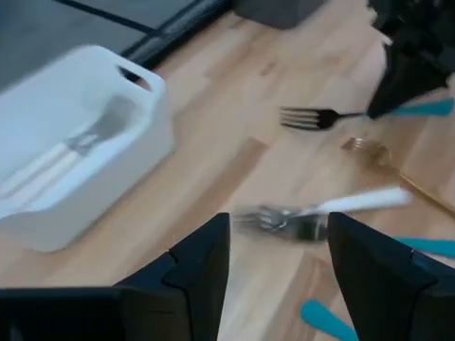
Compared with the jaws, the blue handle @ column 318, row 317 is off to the right.
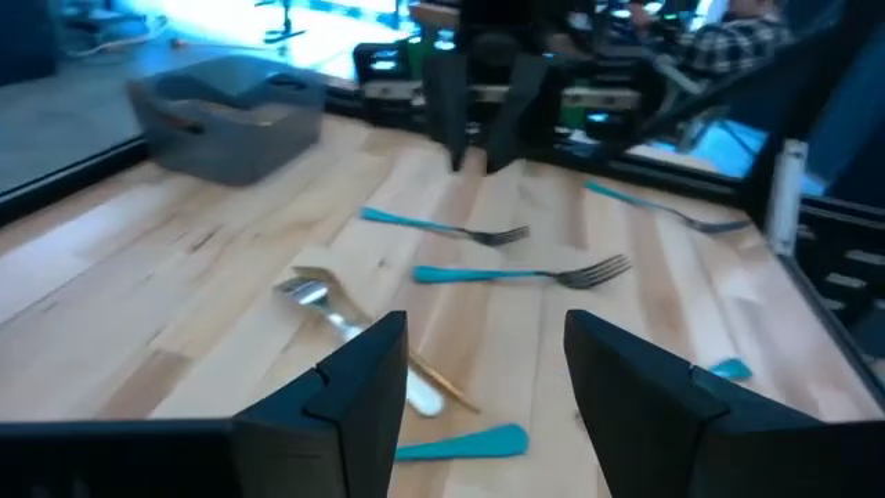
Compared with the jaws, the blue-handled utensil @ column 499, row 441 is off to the right.
